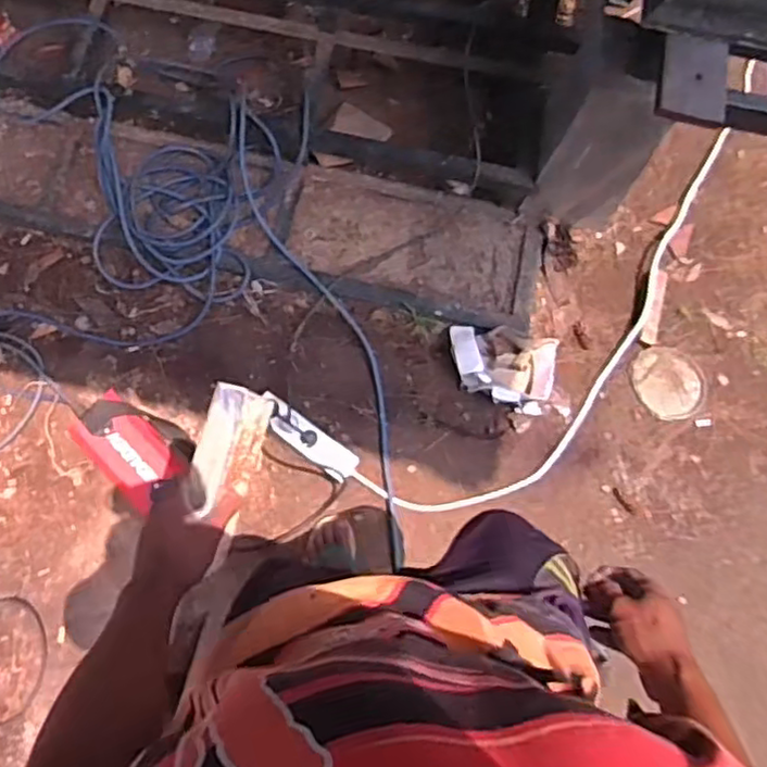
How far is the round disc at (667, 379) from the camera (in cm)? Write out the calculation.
Opposite edges: (667, 346), (667, 422)
Real size ≈ 15.1 cm
Apparent size = 422 - 346 = 76 px
Focal length ≈ 710 px
Distance from the camera = focal length · real size / apparent size = 710 · 15.1 / 76 = 141.1 cm
